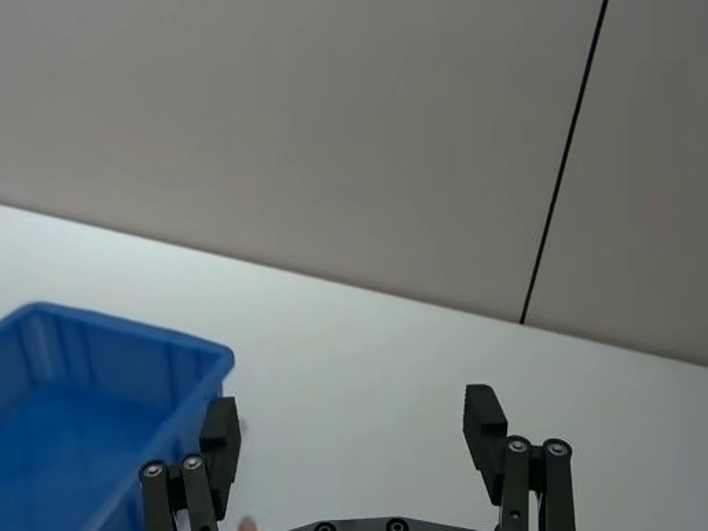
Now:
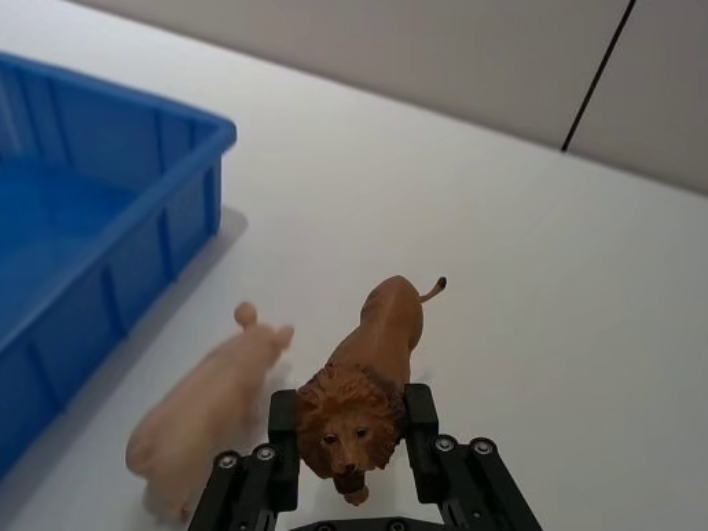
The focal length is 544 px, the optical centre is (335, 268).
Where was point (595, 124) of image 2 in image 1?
[544, 299]
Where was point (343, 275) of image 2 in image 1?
[331, 470]
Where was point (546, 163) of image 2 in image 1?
[506, 337]
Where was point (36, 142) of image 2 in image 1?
[66, 368]
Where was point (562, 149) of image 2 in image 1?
[520, 322]
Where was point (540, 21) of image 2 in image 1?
[482, 223]
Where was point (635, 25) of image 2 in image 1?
[558, 223]
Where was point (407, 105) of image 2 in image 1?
[381, 293]
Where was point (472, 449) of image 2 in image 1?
on the gripper
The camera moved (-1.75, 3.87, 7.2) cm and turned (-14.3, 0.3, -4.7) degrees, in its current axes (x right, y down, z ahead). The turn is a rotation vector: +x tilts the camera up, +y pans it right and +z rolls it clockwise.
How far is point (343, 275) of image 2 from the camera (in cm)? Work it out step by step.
Same point in image 1: (331, 470)
Lens distortion: small
Corrected for the turn = (331, 470) rotated by (14.3, -0.3, 4.7) degrees = (318, 325)
Shift in y = 325 - 275 = 50 px
Pixels from centre = 325 - 268 = 57 px
Depth = (focal length * move down - pixels from centre * move ahead) / shift = (544 * 3.87 - 57 * 7.2) / 50 = (2105.28 - 410.4) / 50 = 1694.88 / 50 = 33.9 cm
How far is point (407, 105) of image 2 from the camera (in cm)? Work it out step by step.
Same point in image 1: (381, 293)
Lens distortion: small
Corrected for the turn = (381, 293) rotated by (14.3, -0.3, 4.7) degrees = (382, 160)
Shift in y = 160 - 105 = 55 px
Pixels from centre = 160 - 268 = -108 px
Depth = (focal length * move down - pixels from centre * move ahead) / shift = (544 * 3.87 - (-108) * 7.2) / 55 = (2105.28 - (-777.6)) / 55 = 2882.88 / 55 = 52.4 cm
